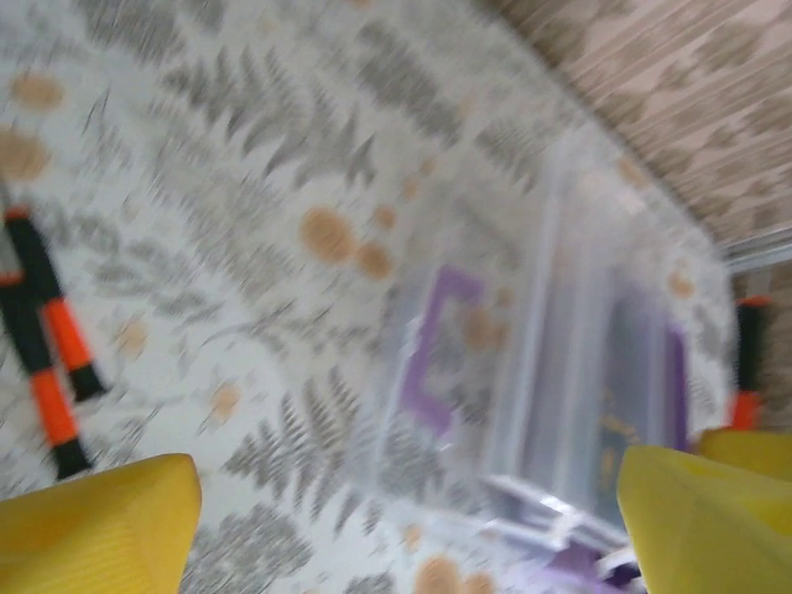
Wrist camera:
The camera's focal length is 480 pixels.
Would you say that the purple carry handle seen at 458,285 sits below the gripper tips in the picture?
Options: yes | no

no

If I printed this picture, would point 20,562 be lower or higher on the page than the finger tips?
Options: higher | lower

lower

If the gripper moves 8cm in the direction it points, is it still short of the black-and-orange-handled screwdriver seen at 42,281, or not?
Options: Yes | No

Yes

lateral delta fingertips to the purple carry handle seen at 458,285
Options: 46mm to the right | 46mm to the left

46mm to the right

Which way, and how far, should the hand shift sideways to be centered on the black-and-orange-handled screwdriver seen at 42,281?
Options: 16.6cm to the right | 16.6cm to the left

16.6cm to the left

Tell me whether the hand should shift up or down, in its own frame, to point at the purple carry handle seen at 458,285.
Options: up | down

down

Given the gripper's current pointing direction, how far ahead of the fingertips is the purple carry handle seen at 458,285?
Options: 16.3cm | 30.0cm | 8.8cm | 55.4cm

30.0cm

